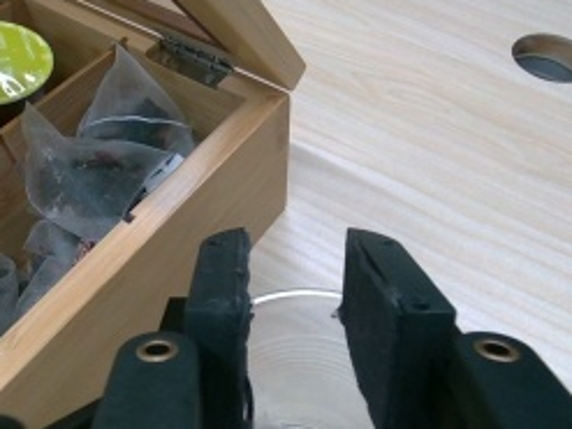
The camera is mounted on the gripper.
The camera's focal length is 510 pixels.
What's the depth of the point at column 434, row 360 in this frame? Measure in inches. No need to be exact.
Looks like 3 in.
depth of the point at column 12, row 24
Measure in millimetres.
226 mm from the camera.
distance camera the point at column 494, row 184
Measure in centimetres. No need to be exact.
Maybe 27 cm.
